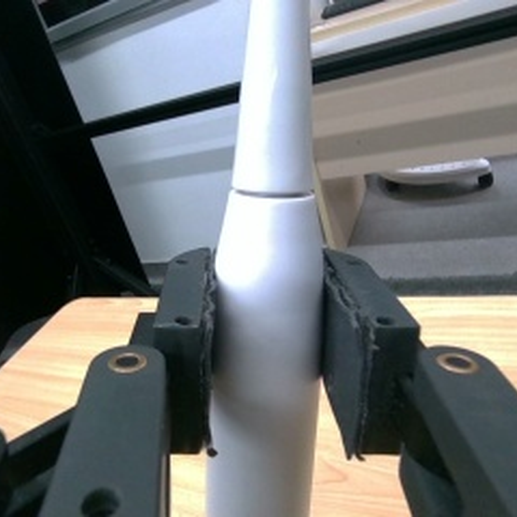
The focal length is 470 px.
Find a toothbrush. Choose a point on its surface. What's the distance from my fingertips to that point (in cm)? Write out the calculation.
Where the fingertips would meet: at (259, 294), depth ~ 11.2 cm
Toothbrush: at (268, 268), depth ~ 9.0 cm
Forward = object depth - fingertip depth = 9.0 - 11.2 = -2.2 cm
Right of the fingertips ~ 0.0 cm
Down from the fingertips ~ -0.7 cm
Distance = sqrt(forward**2 + right**2 + down**2) = sqrt((-2.2)**2 + 0.0**2 + (-0.7)**2) = 2.3 cm
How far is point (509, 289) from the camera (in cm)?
124.0
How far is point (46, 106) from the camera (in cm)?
142.9
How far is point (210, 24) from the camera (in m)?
1.350
